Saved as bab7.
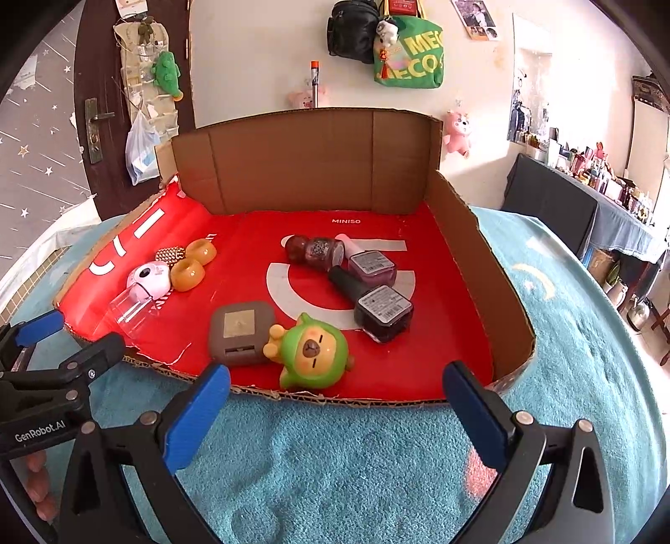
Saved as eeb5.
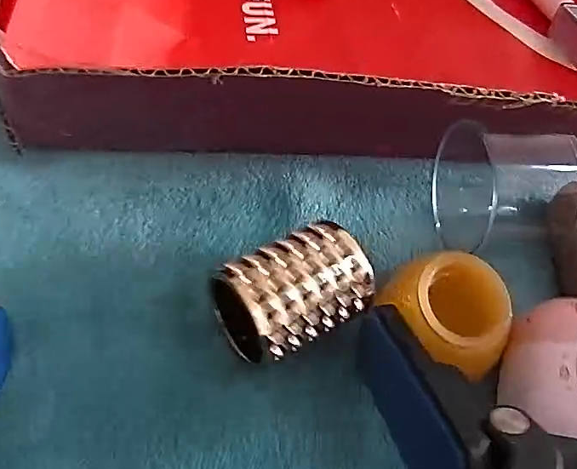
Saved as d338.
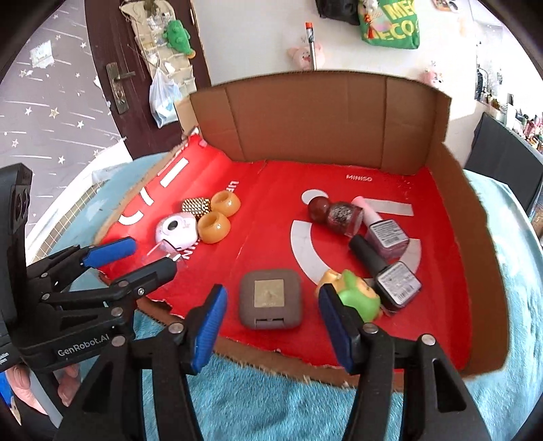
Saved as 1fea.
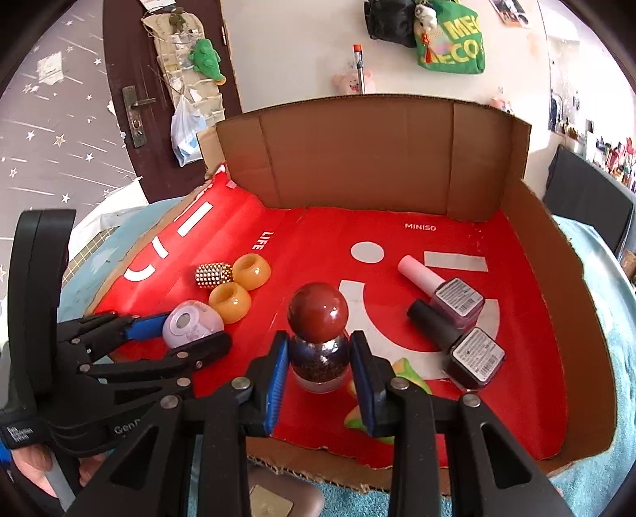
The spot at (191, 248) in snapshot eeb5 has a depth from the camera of 136mm.
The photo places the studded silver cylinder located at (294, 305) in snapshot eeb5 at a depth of 111mm.
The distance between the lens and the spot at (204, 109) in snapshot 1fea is 823mm.
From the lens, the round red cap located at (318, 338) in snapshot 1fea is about 98mm away.
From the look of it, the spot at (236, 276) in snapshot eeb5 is 112mm from the camera.
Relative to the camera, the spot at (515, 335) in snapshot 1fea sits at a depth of 136mm.
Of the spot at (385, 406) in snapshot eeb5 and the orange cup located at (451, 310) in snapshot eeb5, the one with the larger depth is the orange cup located at (451, 310) in snapshot eeb5.
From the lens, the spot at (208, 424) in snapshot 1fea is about 55mm away.
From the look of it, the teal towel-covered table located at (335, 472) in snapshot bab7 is 115mm from the camera.
